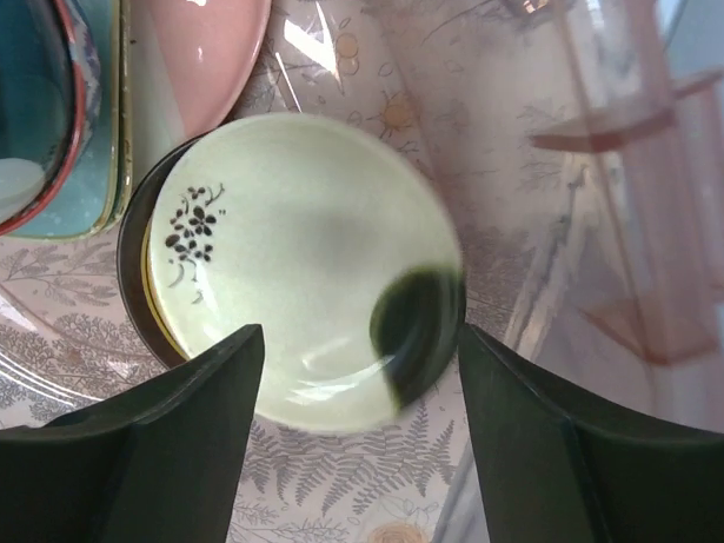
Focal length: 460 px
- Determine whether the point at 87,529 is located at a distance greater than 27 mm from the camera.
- Yes.
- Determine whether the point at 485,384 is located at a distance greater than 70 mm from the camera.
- Yes.
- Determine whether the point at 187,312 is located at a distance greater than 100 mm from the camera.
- Yes.
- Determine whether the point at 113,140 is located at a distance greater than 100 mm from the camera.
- Yes.
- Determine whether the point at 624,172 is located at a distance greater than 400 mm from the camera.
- No.
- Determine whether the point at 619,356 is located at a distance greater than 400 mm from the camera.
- No.
